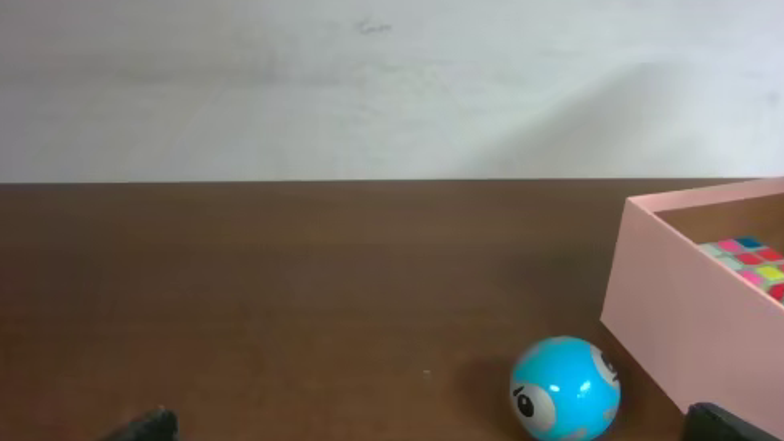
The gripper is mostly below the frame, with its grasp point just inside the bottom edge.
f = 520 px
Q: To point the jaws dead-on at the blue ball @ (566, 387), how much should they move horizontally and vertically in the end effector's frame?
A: right: 0.066 meters; down: 0.107 meters
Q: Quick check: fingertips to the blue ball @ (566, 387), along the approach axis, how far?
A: 0.136 meters
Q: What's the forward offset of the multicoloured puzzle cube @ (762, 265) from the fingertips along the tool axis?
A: 0.241 meters
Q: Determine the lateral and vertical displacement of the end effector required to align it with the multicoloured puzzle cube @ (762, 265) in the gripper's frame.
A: right: 0.221 meters; down: 0.092 meters
